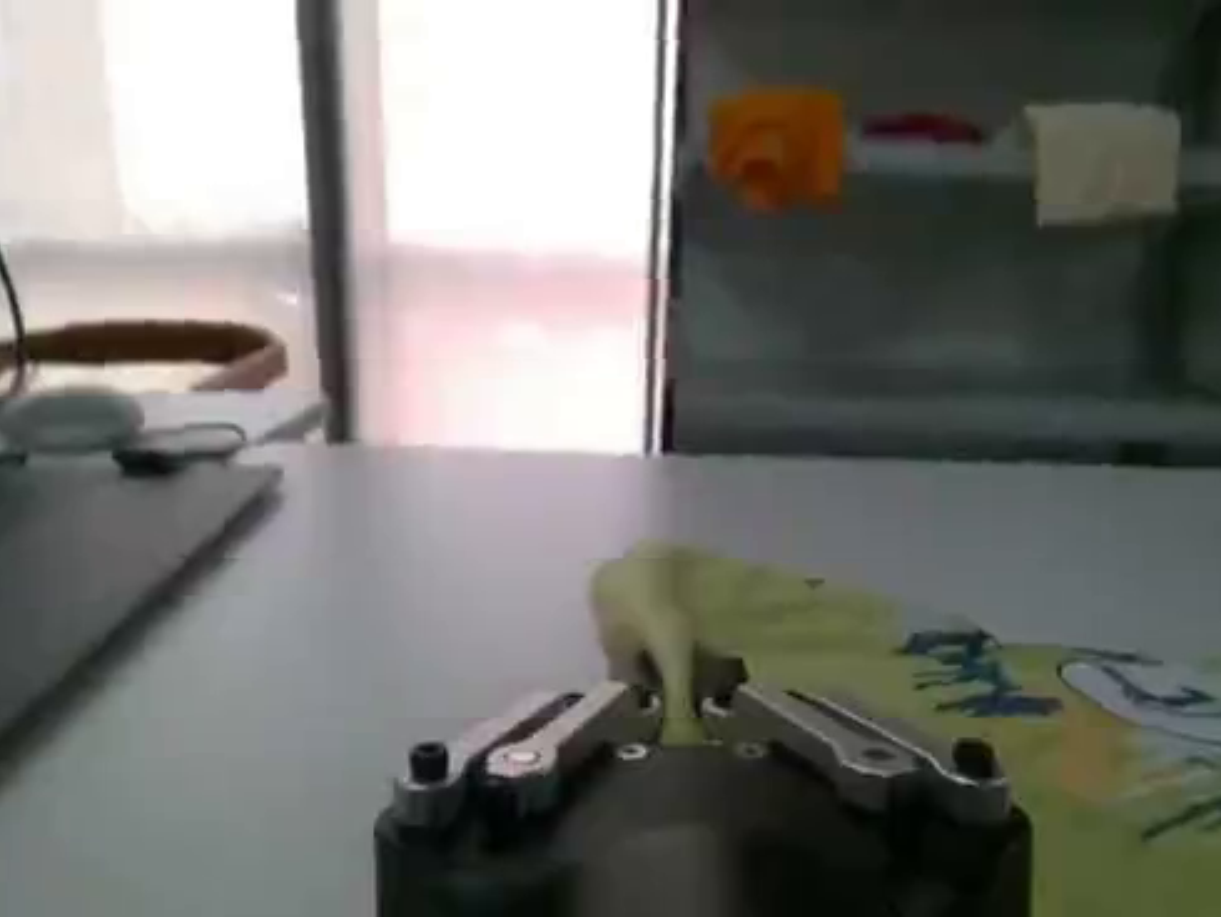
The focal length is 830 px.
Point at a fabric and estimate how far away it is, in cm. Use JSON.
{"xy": [1107, 148], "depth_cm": 111.1}
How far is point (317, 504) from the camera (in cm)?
51.5
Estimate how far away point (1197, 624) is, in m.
0.382
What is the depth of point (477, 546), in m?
0.453
